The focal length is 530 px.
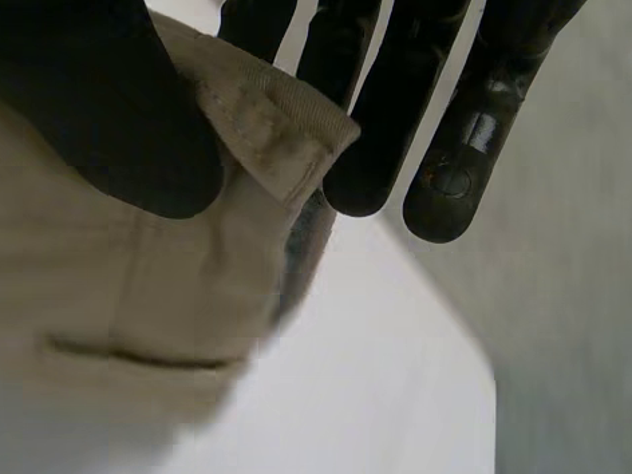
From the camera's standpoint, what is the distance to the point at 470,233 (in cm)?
65.8

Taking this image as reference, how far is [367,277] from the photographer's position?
53.2cm

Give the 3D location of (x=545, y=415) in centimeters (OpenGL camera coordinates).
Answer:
(29.0, -22.7, -69.5)

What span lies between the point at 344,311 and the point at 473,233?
271 mm

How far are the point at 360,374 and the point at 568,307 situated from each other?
0.35 metres

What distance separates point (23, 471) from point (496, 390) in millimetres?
626

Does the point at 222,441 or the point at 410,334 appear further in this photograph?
the point at 410,334

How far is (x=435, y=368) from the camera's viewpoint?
0.54m

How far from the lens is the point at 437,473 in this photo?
42.8 centimetres

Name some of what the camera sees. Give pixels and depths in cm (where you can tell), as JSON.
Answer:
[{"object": "table", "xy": [387, 446], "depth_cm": 39.0}, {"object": "tan shorts", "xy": [14, 297]}]

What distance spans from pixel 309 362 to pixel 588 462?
0.52m

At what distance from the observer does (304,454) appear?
1.029 feet

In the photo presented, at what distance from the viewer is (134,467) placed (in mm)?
224

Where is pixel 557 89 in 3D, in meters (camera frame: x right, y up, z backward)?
(0.259, 0.160, -0.583)

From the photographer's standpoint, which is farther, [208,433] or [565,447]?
[565,447]

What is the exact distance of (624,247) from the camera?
610 millimetres

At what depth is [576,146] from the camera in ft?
1.95

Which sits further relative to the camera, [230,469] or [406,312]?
[406,312]
